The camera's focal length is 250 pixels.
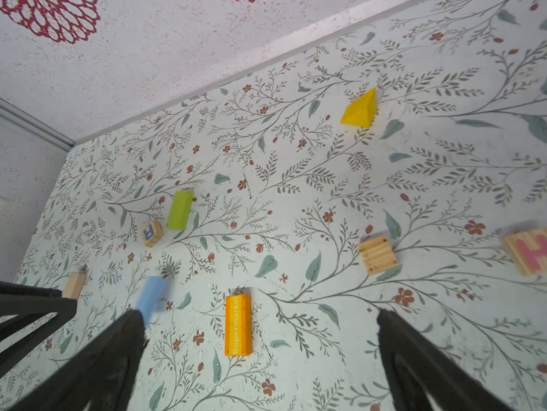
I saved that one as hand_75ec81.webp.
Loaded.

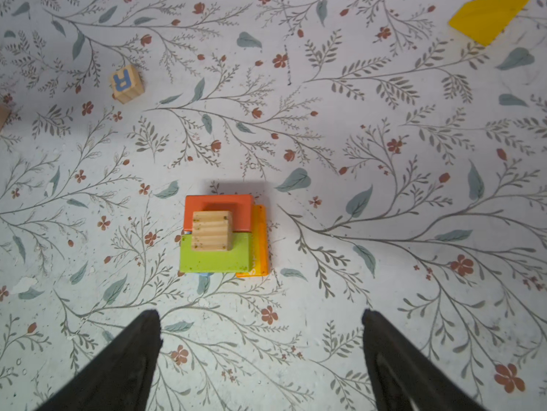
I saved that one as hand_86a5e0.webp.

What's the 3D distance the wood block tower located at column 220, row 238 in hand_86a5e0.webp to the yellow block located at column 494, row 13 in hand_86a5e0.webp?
From the wood block tower located at column 220, row 238 in hand_86a5e0.webp to the yellow block located at column 494, row 13 in hand_86a5e0.webp it is 29.2 cm.
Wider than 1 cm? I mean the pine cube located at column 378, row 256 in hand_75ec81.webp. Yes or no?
yes
